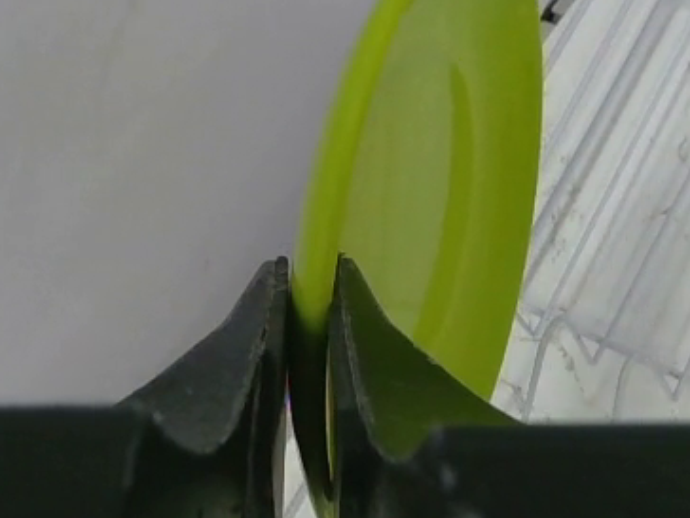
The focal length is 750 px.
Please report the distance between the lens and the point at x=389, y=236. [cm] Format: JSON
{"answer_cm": 18.8}
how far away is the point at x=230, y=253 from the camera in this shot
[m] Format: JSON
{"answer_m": 0.390}
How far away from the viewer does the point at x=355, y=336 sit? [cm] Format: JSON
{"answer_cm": 10.3}
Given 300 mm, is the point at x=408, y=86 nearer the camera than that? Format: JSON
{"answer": true}
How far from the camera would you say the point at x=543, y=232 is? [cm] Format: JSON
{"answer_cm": 37.9}
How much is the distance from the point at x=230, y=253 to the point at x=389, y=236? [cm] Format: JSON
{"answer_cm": 21.4}
